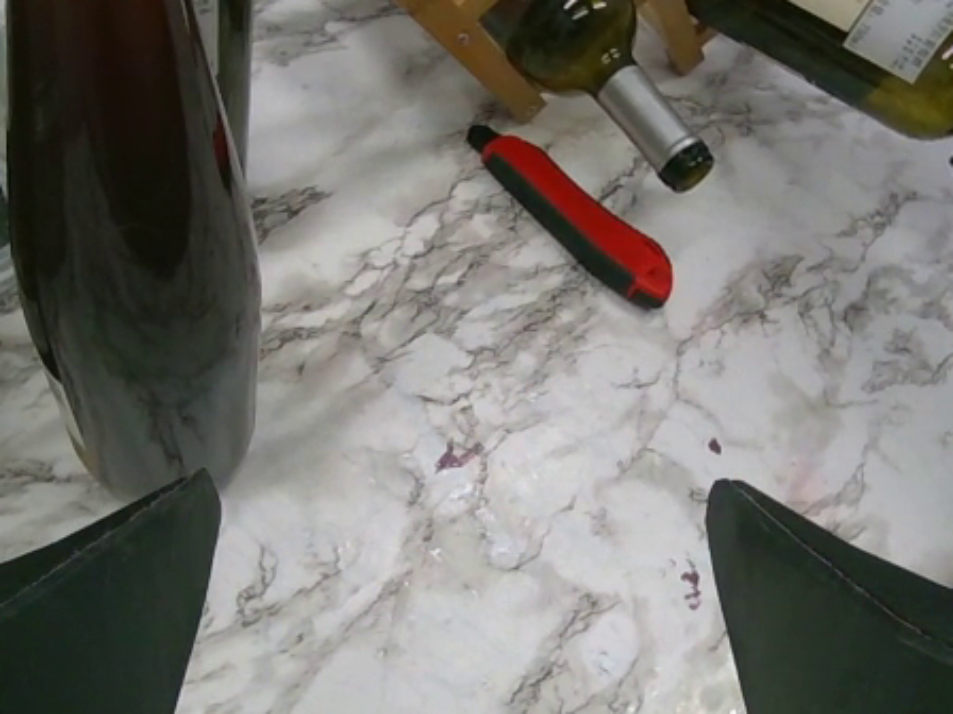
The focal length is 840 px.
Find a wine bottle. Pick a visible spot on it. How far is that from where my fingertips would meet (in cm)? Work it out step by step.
Where the fingertips would meet: pixel (460, 498), depth: about 14.9 cm
Wine bottle: pixel (135, 243), depth: about 22.0 cm
Forward = object depth - fingertip depth = 22.0 - 14.9 = 7.1 cm
Right of the fingertips: about -9.0 cm
Down from the fingertips: about -5.9 cm
Distance = sqrt(forward^2 + right^2 + down^2) = sqrt(7.1^2 + (-9.0)^2 + (-5.9)^2) = 12.9 cm
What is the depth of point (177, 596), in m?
0.131
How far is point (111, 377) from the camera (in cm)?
26.2
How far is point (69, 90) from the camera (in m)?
0.183
